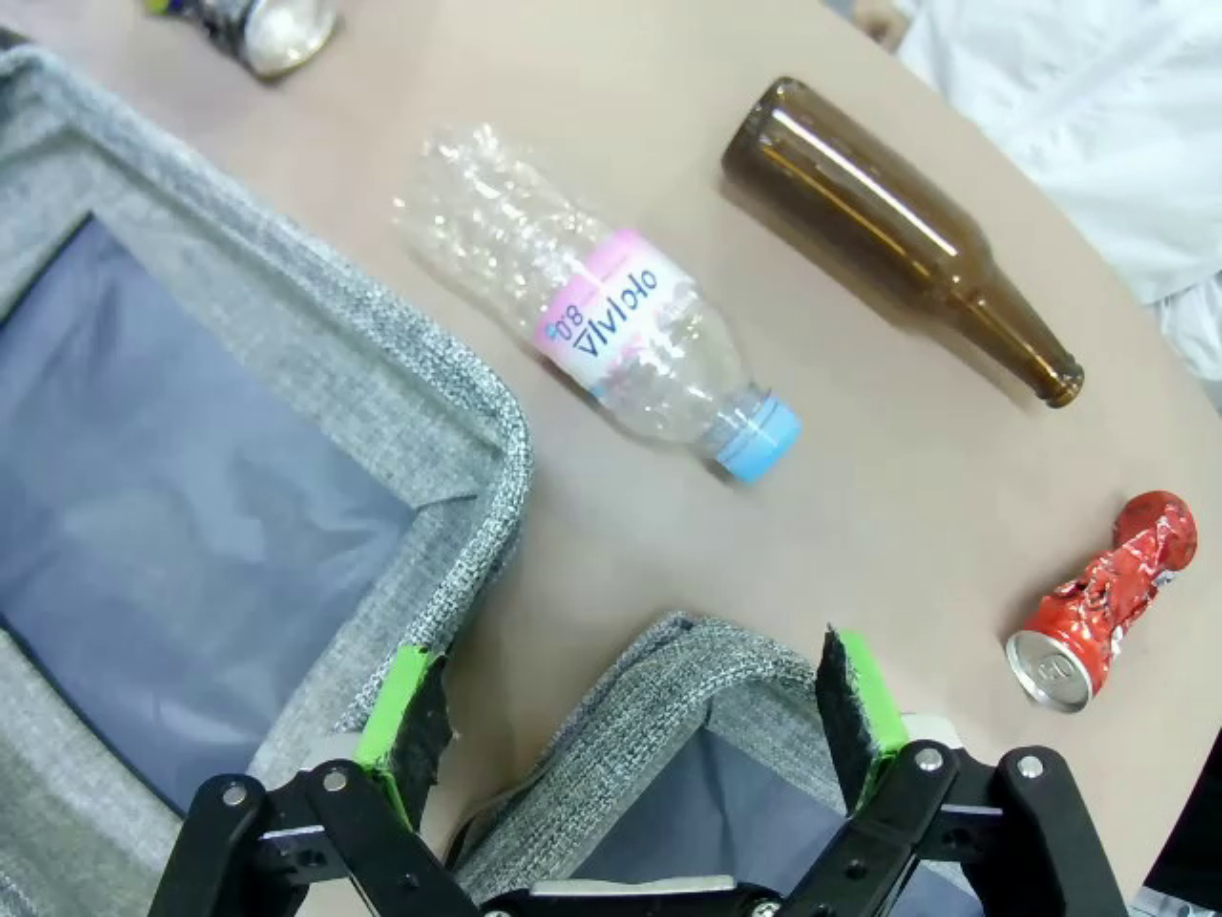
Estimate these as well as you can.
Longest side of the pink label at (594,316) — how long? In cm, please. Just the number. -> 5.6
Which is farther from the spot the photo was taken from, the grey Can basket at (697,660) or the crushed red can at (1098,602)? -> crushed red can
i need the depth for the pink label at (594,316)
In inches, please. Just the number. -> 9.5
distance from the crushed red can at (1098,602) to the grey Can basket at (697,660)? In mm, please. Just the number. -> 214
